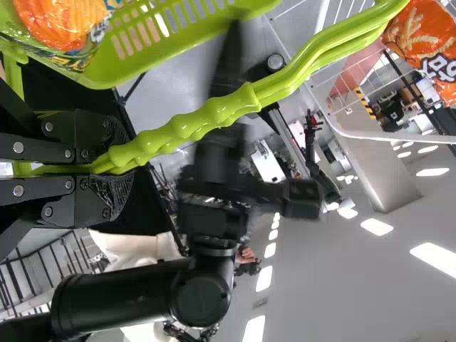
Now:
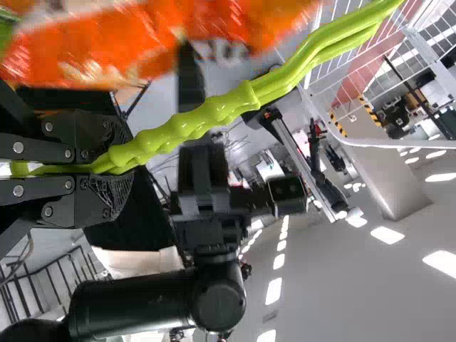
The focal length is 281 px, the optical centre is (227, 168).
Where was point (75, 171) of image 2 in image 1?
on the gripper
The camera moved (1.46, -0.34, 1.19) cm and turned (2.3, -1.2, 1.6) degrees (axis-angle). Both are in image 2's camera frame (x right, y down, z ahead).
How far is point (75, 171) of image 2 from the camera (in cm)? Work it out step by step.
In image 1: it moves with the camera, so can't triangulate
Depth by eye ≈ 15.1 cm
